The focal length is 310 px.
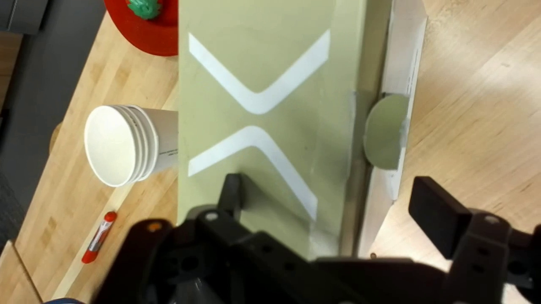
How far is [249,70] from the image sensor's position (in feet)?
0.476

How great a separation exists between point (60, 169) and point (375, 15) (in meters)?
0.650

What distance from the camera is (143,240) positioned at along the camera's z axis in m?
0.097

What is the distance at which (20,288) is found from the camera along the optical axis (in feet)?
2.544

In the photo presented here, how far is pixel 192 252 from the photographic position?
4.33 inches

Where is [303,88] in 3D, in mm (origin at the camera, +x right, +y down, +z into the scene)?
(13, -26, 129)

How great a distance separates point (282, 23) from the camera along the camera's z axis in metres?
0.130

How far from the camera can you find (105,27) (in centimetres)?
45.9

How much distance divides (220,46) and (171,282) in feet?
0.359

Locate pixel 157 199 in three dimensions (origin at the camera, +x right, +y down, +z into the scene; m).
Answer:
(-0.166, 0.070, 0.454)

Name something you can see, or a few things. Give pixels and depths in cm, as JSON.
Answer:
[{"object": "countertop", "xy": [482, 105], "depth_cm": 23.6}]

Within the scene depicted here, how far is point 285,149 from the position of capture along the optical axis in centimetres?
13.9

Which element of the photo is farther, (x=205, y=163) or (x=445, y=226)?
(x=205, y=163)

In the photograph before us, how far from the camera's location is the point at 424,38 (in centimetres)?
24.8

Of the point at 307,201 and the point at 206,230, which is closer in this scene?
the point at 206,230

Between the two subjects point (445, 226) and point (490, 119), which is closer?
point (445, 226)

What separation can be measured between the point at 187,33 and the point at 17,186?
11.753 feet

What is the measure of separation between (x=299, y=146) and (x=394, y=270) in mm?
62
